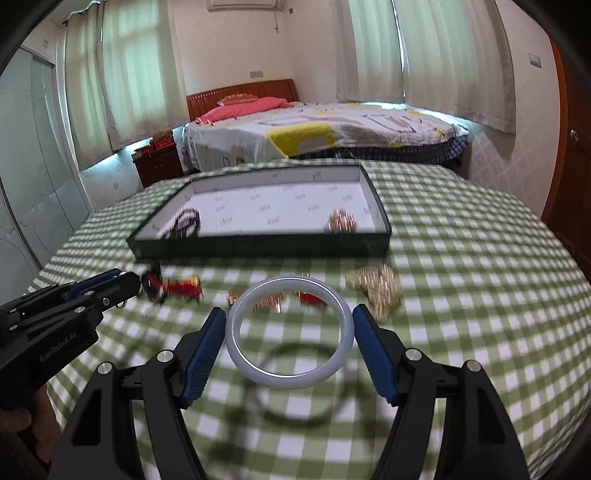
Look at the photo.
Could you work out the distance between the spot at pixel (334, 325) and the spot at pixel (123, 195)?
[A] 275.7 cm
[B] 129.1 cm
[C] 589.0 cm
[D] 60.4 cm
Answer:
A
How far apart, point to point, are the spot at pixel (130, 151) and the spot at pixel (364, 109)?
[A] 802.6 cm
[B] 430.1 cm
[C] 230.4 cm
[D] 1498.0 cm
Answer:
C
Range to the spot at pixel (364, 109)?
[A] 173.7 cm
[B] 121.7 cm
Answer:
B
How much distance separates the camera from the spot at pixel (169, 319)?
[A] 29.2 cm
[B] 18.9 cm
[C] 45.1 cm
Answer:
B
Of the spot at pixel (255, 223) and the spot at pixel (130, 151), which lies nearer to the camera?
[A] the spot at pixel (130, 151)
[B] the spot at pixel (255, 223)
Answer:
B
